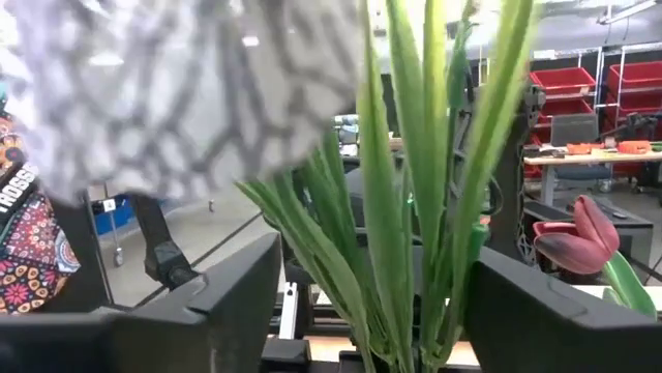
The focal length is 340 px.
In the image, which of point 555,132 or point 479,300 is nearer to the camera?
point 479,300

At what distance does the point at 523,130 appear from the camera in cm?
45.2

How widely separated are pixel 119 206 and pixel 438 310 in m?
4.008

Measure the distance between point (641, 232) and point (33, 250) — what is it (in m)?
3.425

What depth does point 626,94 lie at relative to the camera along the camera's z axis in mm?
3594

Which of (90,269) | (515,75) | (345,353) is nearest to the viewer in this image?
(515,75)

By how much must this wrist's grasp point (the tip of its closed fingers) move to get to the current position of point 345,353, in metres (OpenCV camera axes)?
(-0.002, 0.085, 0.099)

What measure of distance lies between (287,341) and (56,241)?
8.259 ft

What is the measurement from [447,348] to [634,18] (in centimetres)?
530.3

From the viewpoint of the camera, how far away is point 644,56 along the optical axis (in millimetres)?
3738

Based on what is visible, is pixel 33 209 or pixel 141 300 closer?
pixel 33 209

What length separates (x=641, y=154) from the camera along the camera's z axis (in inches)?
95.28

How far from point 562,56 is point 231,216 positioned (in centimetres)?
439.8

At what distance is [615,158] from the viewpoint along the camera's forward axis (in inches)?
95.62

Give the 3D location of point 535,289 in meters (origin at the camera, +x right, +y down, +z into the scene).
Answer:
(0.043, 0.021, 0.069)

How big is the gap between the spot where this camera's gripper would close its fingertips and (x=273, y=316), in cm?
57.3

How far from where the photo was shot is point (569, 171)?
3265mm

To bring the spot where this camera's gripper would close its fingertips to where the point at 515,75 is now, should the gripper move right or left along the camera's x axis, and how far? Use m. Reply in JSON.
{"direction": "right", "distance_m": 0.032}

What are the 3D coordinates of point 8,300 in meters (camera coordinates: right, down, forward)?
(-1.717, 0.596, 1.757)

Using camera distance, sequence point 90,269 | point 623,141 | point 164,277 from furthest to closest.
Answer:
1. point 623,141
2. point 90,269
3. point 164,277

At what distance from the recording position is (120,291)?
2647 millimetres

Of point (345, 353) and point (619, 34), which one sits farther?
point (619, 34)

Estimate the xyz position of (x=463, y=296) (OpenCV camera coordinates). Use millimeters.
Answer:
(36, 29, 90)

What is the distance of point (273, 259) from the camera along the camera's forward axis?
9.5 cm

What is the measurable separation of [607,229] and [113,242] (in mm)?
4009

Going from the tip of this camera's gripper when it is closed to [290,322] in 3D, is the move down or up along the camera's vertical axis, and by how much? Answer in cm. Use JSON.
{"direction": "down", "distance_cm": 20.3}

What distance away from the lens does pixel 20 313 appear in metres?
1.807
